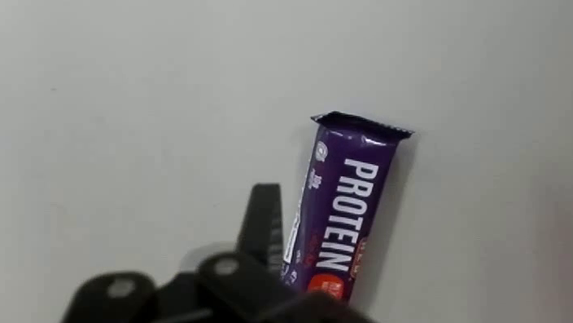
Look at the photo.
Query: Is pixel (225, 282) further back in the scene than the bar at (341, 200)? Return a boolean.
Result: false
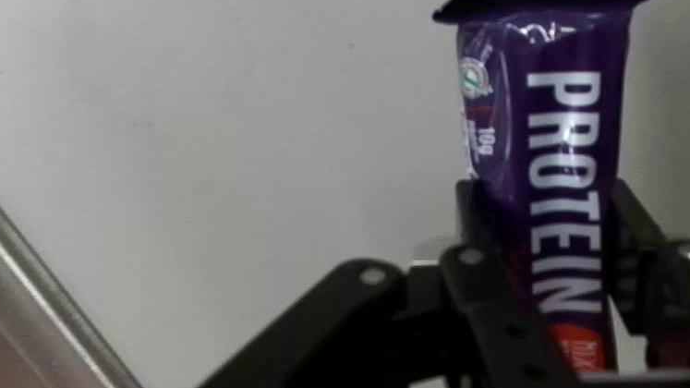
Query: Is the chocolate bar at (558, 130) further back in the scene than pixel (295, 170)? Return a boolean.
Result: false
